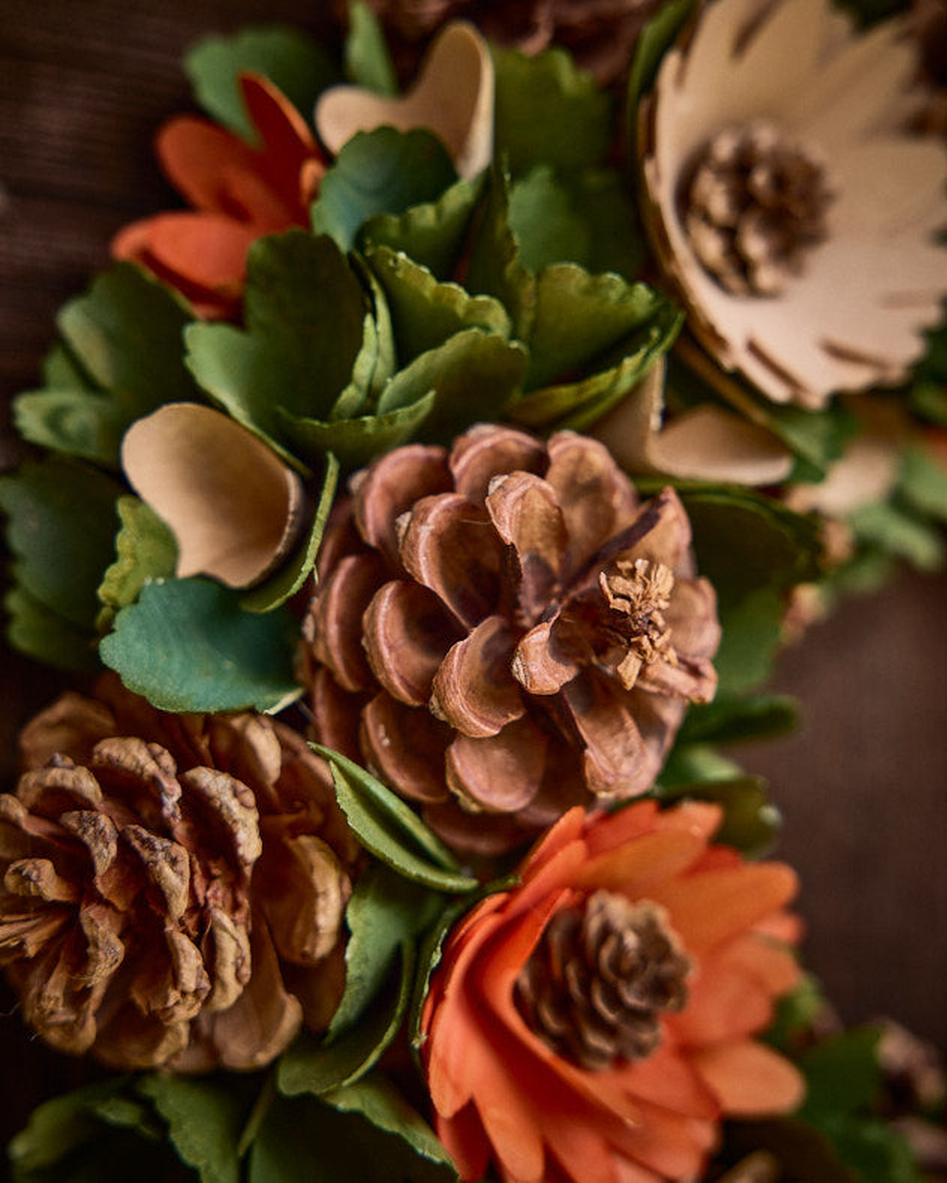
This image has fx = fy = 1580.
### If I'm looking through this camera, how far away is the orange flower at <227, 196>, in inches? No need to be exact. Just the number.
10

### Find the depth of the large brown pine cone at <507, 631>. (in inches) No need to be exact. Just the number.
9

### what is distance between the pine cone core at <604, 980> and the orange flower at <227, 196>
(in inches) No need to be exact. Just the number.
5

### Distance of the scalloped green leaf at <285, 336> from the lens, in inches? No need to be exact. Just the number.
9

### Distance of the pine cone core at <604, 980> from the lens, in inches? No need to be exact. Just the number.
9

